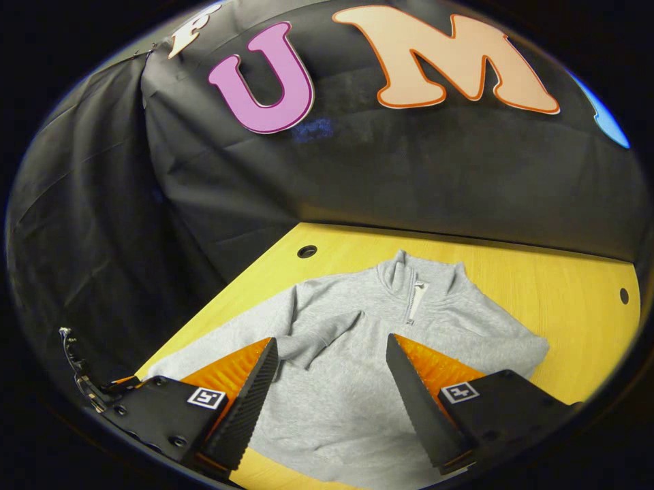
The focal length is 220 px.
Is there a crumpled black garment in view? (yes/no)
no
At what distance from the camera does the grey garment at x=364, y=353 appear (mm)? Number only.
285
